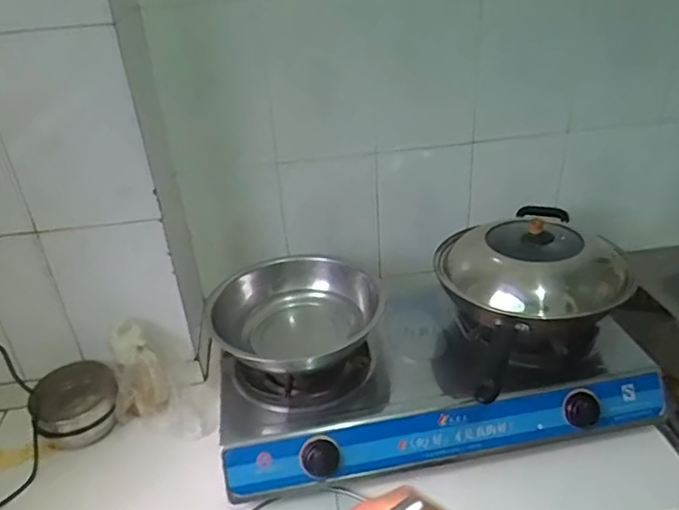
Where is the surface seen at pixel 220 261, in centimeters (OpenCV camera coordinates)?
(-26.4, 1.3, 125.7)

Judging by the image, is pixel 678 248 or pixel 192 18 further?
pixel 678 248

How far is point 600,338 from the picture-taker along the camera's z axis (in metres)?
0.961

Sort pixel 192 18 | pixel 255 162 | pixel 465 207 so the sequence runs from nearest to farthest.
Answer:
pixel 192 18 → pixel 255 162 → pixel 465 207

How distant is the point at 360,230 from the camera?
1.242 m

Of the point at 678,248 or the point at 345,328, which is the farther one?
the point at 678,248

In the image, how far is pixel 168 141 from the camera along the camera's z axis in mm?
1099

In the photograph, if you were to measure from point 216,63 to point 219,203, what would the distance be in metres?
0.299

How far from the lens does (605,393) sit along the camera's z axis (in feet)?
2.937

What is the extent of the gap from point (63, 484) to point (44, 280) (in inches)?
13.74

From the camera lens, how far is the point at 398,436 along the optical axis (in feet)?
2.816

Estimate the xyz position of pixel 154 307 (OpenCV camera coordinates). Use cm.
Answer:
(-33.3, 9.5, 101.9)

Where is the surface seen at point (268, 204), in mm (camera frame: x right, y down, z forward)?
(-152, -108, 1203)

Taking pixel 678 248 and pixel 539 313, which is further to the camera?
pixel 678 248

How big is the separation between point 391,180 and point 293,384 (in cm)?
58.9

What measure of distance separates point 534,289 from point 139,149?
66.0cm

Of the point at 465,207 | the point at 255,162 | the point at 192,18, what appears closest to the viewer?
the point at 192,18

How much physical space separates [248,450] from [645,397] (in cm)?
63.9

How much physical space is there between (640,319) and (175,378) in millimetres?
990

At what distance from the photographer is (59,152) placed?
86.8 cm

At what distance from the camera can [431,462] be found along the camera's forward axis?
2.817 ft

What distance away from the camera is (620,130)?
3.798 feet

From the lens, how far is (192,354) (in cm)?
107.0
